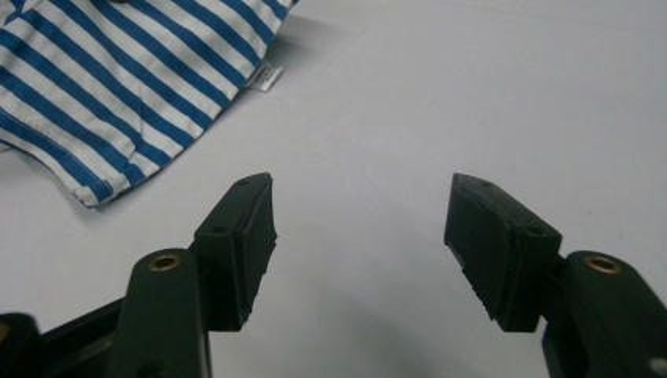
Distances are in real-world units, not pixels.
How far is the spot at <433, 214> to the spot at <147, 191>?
About 5.8 inches
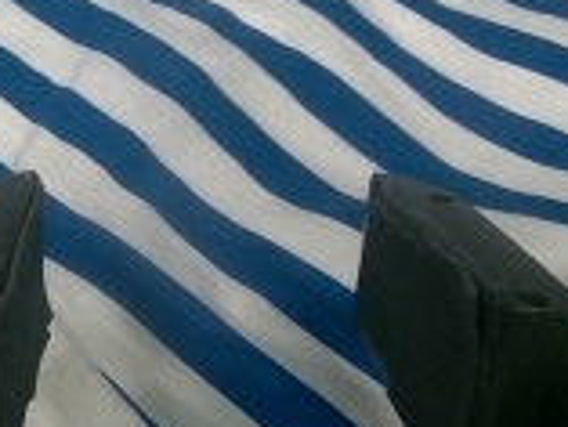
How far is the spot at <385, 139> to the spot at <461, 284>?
About 2.7 inches
